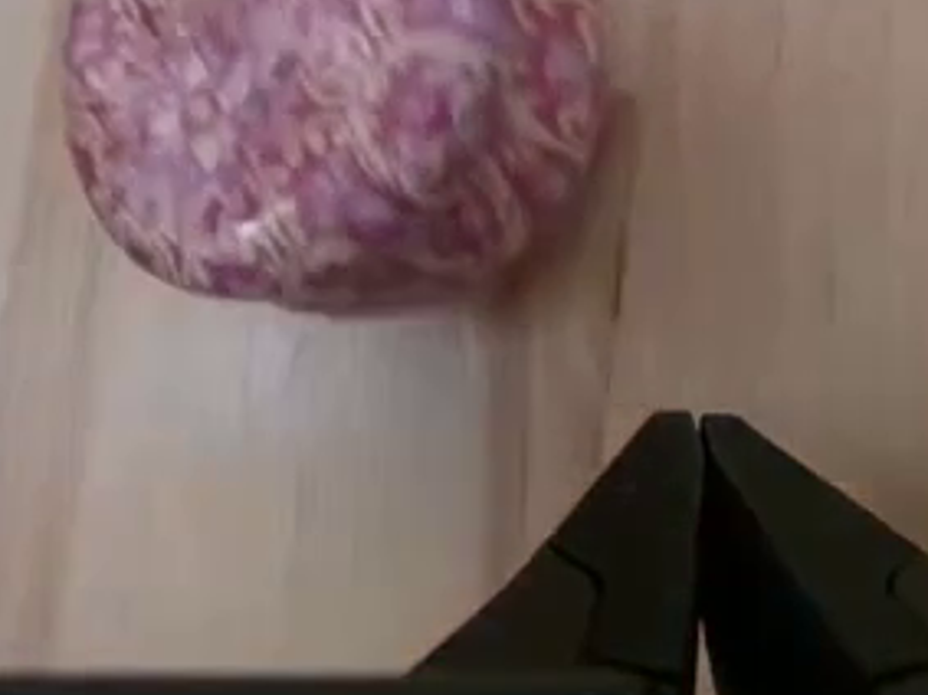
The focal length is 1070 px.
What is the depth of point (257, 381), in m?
0.16
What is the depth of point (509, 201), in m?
0.11
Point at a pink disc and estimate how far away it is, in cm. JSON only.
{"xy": [339, 24], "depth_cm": 10.7}
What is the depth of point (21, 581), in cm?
17.7
